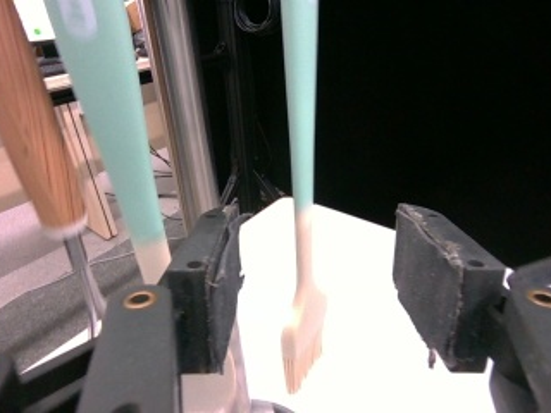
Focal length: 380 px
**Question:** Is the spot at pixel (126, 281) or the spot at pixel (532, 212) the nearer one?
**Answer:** spot at pixel (532, 212)

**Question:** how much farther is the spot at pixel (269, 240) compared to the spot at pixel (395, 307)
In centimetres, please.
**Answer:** 14.2

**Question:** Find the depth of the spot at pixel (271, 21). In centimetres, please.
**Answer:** 123.5

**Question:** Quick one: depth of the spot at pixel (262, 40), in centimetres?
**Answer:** 134.3

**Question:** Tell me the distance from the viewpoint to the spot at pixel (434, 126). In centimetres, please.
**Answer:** 110.6

